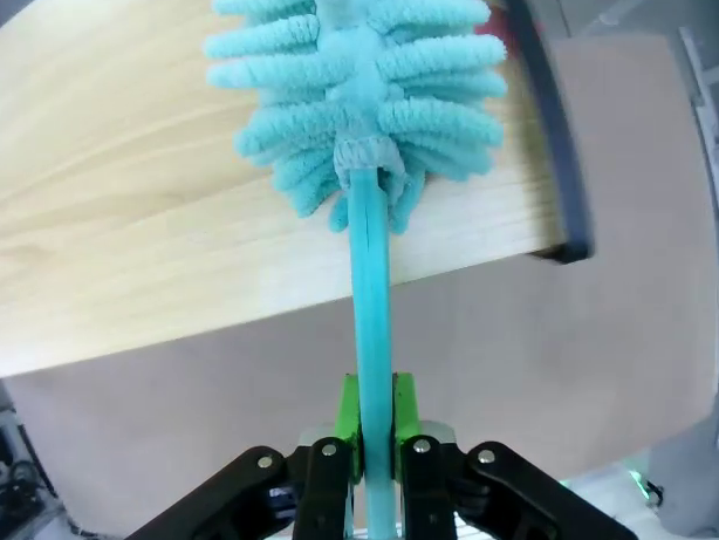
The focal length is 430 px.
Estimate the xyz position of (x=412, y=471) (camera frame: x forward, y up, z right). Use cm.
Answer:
(9.4, -4.8, 1.3)

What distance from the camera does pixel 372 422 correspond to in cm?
11.7

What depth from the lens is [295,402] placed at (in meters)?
0.533

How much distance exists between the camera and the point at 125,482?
0.613 m

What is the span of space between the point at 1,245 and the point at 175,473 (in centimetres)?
52.4

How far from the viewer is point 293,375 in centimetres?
52.8

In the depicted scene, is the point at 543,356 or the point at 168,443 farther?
the point at 168,443

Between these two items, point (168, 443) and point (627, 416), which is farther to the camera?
point (168, 443)

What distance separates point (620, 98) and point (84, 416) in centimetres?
92.7

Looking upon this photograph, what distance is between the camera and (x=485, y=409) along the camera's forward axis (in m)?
0.490

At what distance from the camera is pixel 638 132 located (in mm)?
411

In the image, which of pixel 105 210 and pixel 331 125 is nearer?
pixel 331 125

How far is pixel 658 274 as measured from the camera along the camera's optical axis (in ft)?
1.405

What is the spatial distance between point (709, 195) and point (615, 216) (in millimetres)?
149

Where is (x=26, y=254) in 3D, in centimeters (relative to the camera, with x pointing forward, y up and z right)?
(19.4, 1.0, -19.1)

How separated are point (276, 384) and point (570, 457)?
1.317 feet

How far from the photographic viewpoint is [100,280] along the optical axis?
184mm
